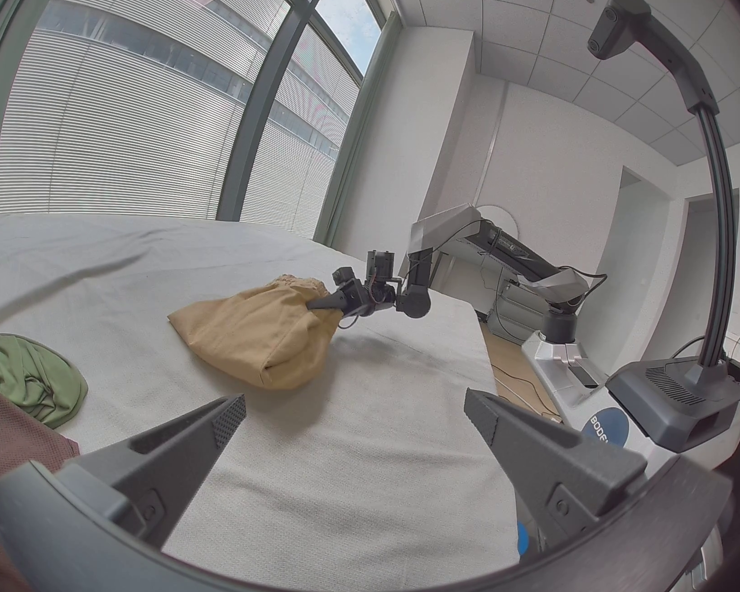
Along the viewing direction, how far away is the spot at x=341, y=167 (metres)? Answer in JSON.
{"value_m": 2.0}
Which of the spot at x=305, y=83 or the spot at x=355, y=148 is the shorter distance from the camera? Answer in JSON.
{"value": "spot at x=305, y=83"}
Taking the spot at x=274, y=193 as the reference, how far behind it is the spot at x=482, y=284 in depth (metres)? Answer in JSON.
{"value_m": 1.2}
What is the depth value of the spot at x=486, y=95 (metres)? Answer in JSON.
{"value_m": 2.1}
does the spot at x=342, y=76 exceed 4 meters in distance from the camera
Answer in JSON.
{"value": false}
